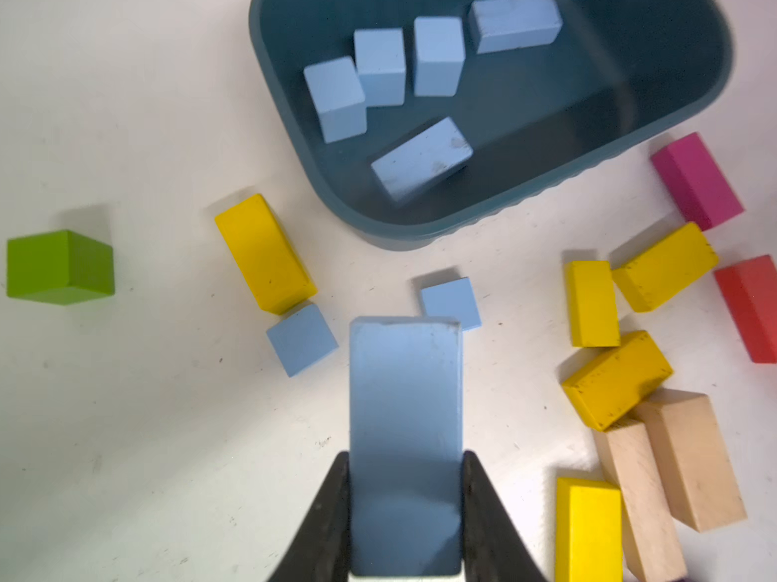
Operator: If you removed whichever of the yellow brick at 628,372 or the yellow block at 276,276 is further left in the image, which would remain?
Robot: The yellow brick.
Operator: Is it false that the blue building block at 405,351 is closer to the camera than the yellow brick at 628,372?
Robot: No.
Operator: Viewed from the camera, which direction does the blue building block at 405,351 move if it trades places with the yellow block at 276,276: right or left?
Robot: Left.
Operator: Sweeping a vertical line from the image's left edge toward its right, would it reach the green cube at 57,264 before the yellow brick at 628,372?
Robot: Yes.
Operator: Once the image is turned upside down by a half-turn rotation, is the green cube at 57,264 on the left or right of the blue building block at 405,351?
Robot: Right.
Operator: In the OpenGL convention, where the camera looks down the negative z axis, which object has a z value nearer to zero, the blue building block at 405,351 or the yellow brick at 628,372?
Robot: The blue building block.
